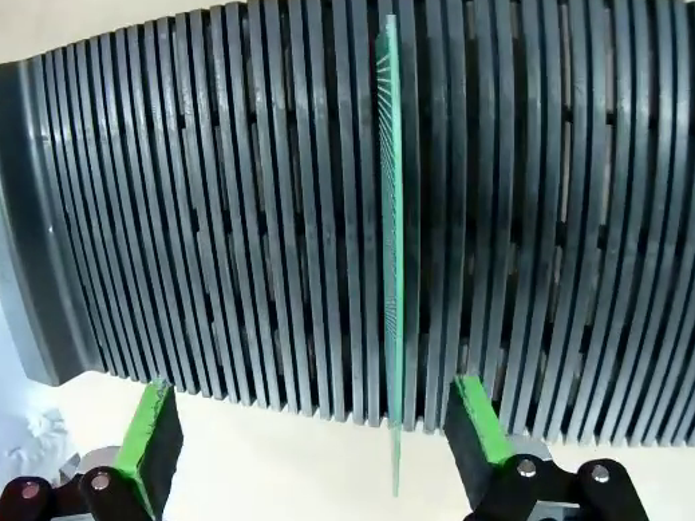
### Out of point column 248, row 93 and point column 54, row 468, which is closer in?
point column 248, row 93

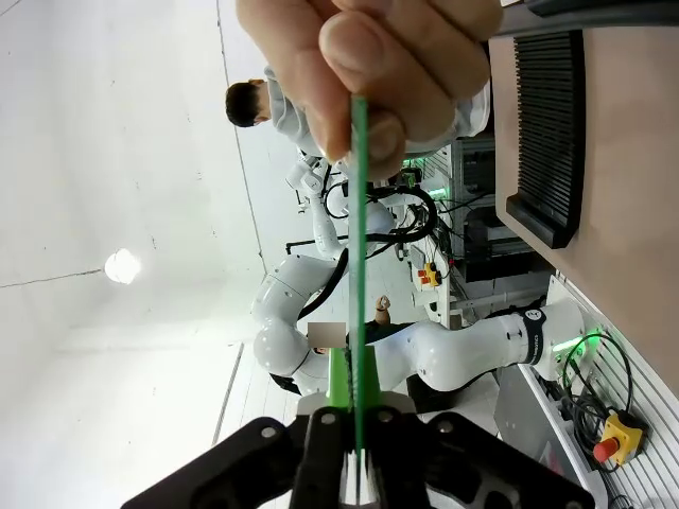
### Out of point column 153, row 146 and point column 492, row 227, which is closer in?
point column 492, row 227

